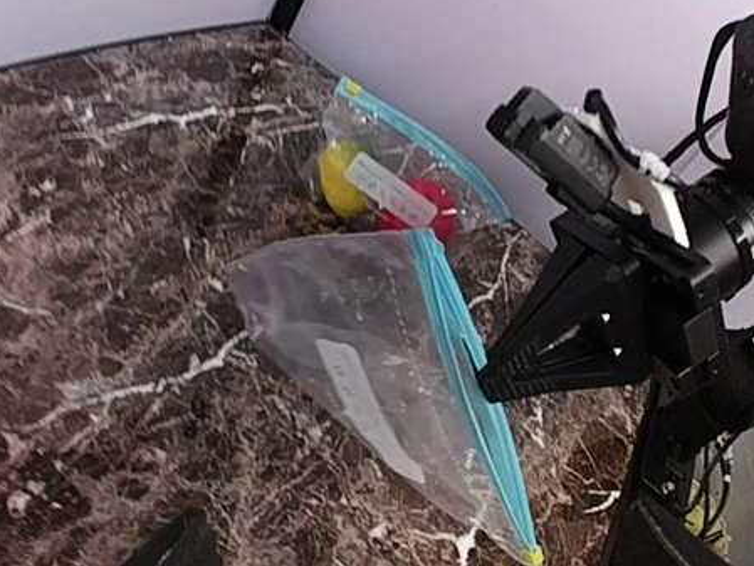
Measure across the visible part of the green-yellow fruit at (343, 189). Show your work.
Actual size ≈ 6.8 cm
Endpoints: (339, 144), (346, 217)
Size in the image = sqrt((346 - 339)^2 + (217 - 144)^2) = 73 px
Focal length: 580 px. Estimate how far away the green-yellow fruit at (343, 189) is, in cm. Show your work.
Depth = focal length * actual size / size in the image = 580 * 6.8 / 73 = 54.0 cm
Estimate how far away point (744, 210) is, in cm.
23.7
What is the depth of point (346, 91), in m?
0.509
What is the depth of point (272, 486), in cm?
33.5
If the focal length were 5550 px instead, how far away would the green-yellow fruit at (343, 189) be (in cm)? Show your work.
Depth = focal length * actual size / size in the image = 5550 * 6.8 / 73 = 517.0 cm
